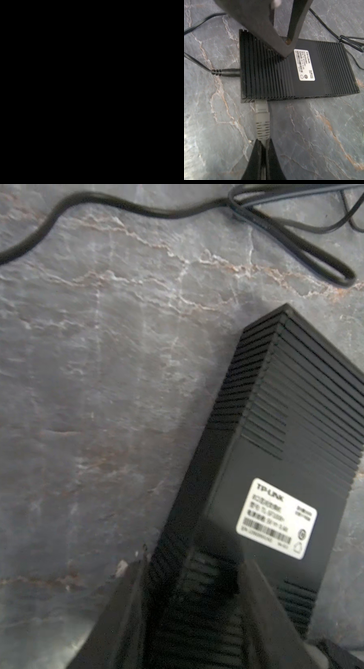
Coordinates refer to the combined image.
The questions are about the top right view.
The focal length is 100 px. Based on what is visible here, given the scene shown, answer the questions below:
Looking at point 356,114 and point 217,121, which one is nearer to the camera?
point 217,121

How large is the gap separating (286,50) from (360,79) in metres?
0.16

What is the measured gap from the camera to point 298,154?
0.12 m

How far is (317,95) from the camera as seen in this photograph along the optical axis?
0.11 metres

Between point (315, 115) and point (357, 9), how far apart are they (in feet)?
0.92

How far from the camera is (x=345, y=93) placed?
12.7 cm

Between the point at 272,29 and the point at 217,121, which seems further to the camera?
the point at 217,121

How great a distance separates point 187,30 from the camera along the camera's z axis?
4.00 inches

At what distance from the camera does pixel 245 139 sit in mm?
99

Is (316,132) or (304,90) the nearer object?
(304,90)

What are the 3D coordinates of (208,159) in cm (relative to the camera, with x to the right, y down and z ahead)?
(-5.8, 5.6, 8.4)

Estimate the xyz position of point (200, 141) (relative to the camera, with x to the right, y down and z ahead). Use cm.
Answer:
(-6.6, 4.3, 8.4)

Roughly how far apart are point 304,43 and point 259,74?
2.83 inches

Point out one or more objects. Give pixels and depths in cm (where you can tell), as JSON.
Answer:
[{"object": "grey plug", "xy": [261, 118]}, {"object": "switch", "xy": [303, 70], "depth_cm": 11.4}, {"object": "black power lead", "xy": [226, 72], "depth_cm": 10.6}]

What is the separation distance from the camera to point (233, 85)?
107 mm

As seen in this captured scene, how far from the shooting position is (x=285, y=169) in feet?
0.35

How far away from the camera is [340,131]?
0.473 feet

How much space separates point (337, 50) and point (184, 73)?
0.18 metres
